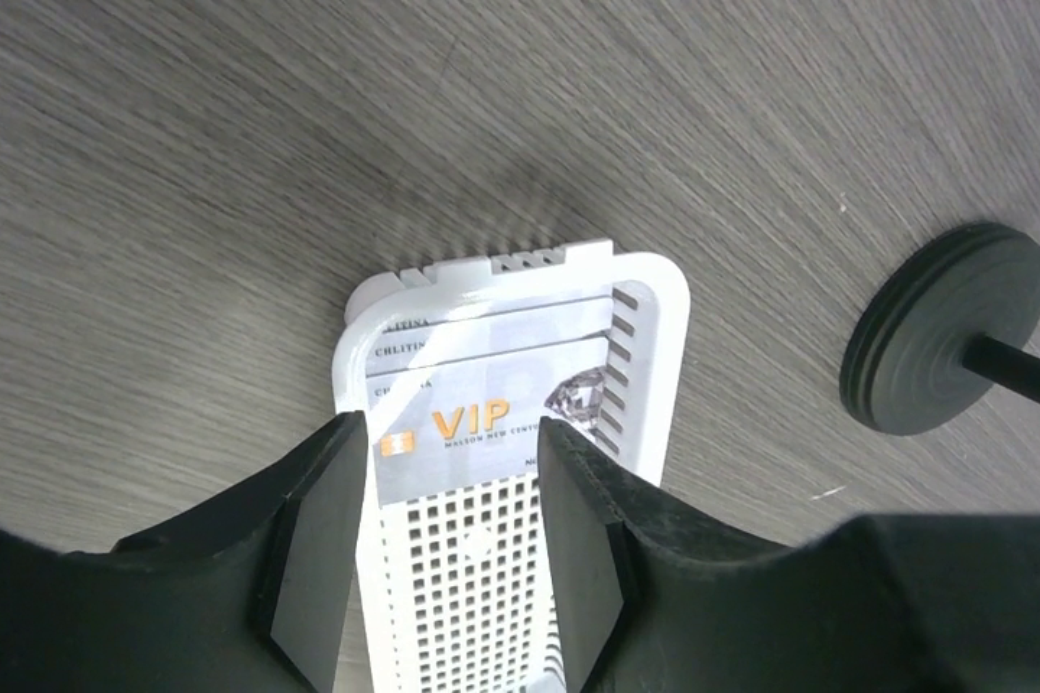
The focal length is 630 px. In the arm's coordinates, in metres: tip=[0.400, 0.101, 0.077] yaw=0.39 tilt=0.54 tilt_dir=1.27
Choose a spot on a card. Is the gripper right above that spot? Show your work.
Card: pixel (458, 441)
Where the gripper would land: (394, 343)
Gap right in the image ≈ 0.023 m
Gap up in the image ≈ -0.045 m
Image right, in the arm's axes = (cos(yaw), sin(yaw)) = (cos(0.39), sin(0.39)) = (0.925, 0.380)
Image up, in the arm's axes = (-sin(yaw), cos(yaw)) = (-0.380, 0.925)
Move = gap right × image right + gap up × image up = 0.023 × (0.925, 0.380) + (-0.045) × (-0.380, 0.925) = (0.038, -0.033) m
Target = tip + move = (0.400, 0.101) + (0.038, -0.033) = (0.438, 0.068) m
Length of the move = √(0.038² + (-0.033)²) = 0.050 m
Lined up (within 0.02 m)? 0.050 ≥ 0.02, so no
